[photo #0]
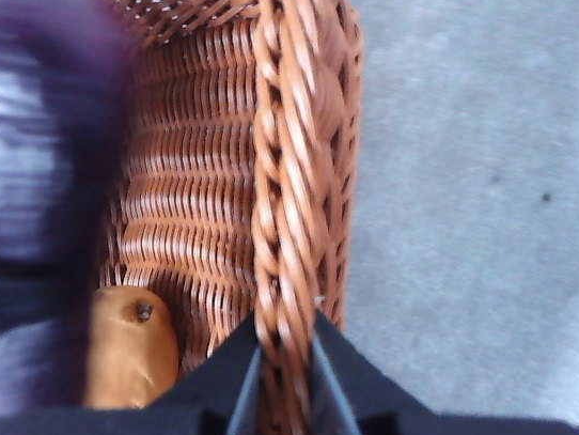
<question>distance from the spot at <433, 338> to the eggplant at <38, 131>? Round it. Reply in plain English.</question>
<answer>I get 8 inches.</answer>
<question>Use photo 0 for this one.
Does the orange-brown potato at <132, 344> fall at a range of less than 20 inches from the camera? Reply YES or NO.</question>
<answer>YES.</answer>
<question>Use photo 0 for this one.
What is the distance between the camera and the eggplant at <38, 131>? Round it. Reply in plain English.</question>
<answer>Somewhere near 8 inches.</answer>
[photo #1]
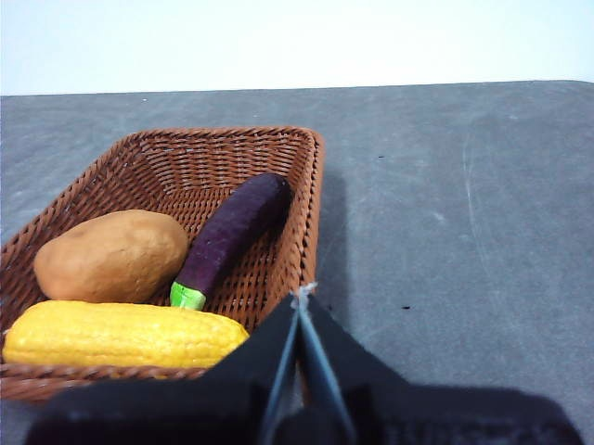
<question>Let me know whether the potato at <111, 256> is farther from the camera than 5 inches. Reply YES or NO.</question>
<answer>YES.</answer>
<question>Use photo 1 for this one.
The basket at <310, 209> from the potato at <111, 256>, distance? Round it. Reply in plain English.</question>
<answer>They're about 5 inches apart.</answer>
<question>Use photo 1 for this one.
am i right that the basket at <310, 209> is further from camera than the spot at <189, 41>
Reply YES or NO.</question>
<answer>NO.</answer>
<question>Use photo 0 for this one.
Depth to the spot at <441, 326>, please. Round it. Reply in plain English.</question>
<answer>10 inches or so.</answer>
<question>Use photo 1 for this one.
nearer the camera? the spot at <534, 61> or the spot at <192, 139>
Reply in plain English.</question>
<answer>The spot at <192, 139> is nearer.</answer>
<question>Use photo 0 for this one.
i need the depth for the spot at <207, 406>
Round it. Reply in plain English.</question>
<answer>It's roughly 3 inches from the lens.</answer>
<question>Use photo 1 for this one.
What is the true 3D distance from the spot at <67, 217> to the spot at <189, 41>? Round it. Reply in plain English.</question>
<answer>Best guess: 19 inches.</answer>
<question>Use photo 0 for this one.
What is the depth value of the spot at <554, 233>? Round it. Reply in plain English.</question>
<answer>Close to 9 inches.</answer>
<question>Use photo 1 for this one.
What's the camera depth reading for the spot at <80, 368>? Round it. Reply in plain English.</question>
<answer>8 inches from the camera.</answer>
